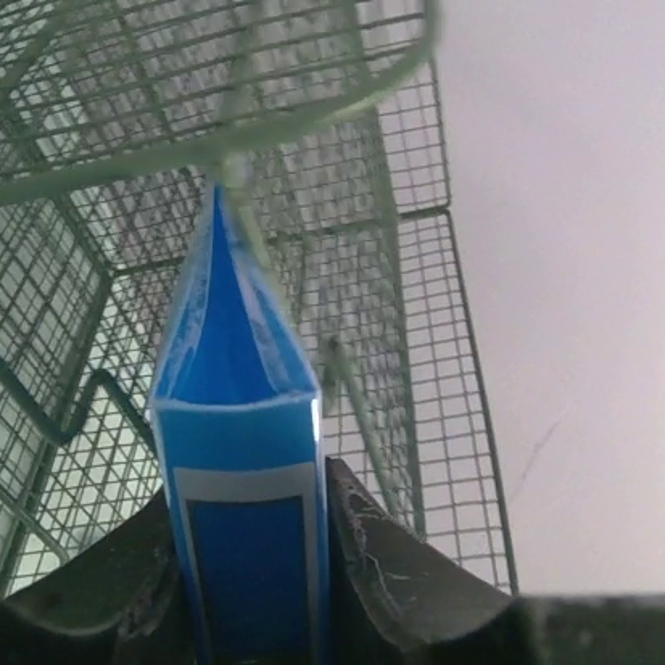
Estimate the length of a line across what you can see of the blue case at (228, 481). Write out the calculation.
Physical size ≈ 1.9 cm
Edges: (164, 485), (322, 476)
Size in pixels = sqrt((322 - 164)^2 + (485 - 476)^2) = 158 px
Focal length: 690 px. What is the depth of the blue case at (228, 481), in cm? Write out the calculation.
Depth = focal length * physical size / size in pixels = 690 * 1.9 / 158 = 8.3 cm
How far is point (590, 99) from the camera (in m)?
0.48
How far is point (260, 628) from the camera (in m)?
0.09
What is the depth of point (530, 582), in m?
0.62
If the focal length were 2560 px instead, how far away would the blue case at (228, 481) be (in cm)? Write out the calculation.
Depth = focal length * physical size / size in pixels = 2560 * 1.9 / 158 = 30.8 cm
